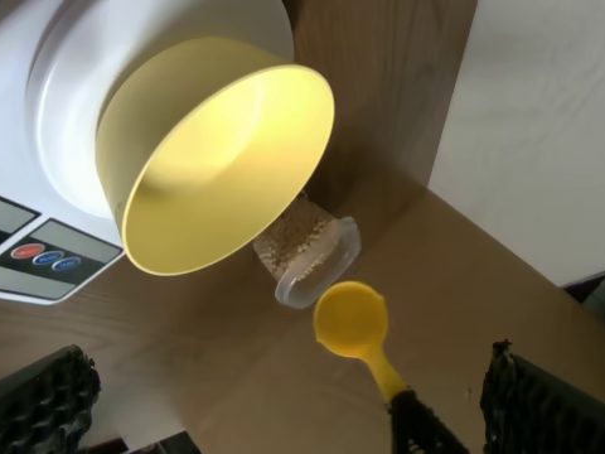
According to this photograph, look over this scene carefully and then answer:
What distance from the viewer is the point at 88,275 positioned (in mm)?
268

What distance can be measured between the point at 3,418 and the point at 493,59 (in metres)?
0.582

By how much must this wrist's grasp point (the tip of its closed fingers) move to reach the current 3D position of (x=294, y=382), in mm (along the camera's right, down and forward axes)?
(-13, 257, 668)

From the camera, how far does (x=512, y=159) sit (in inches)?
25.25

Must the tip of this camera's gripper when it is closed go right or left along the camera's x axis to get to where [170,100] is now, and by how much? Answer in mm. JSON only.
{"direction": "left", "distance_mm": 43}

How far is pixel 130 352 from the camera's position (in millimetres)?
436

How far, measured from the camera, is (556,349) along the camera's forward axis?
32.62 inches

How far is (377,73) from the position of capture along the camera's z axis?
408mm

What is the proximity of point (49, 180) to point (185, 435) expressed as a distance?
0.721m

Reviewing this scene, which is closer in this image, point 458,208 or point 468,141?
point 468,141

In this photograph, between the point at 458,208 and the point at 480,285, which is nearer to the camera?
the point at 480,285

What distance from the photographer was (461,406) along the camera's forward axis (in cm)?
77.5

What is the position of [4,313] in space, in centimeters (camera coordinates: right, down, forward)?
(-19.5, 5.6, 26.1)

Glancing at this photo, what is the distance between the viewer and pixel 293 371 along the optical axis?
77.1 cm

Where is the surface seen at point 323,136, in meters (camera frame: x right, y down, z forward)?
(0.011, -0.047, 0.216)

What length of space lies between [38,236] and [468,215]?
2.882 ft

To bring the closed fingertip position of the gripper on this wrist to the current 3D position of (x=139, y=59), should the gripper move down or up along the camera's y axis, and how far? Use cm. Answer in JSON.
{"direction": "up", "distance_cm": 10.0}

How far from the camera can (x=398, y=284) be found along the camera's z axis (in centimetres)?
86.9

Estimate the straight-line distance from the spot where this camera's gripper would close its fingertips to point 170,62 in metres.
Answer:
0.120

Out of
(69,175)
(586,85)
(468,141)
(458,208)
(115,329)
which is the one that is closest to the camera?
(69,175)

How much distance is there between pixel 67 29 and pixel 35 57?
0.060ft

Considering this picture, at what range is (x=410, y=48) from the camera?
0.422 meters

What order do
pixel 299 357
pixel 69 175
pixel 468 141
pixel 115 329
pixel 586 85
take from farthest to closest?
pixel 299 357, pixel 468 141, pixel 586 85, pixel 115 329, pixel 69 175

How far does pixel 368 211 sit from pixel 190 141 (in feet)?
1.893

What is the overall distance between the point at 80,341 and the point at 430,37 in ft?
1.497

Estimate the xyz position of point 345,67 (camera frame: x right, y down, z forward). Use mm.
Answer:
(38, -139, 357)

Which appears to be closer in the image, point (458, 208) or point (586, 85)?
point (586, 85)
